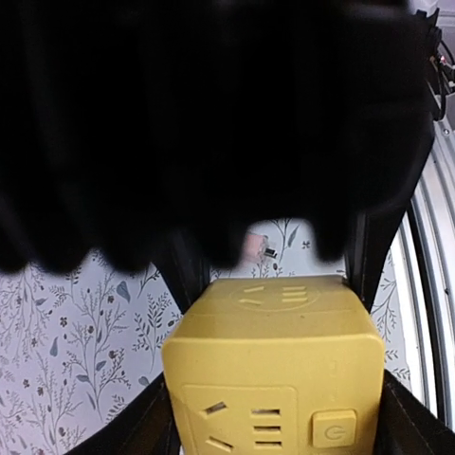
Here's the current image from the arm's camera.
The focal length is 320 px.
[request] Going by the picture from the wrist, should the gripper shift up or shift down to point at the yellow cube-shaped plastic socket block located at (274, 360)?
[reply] up
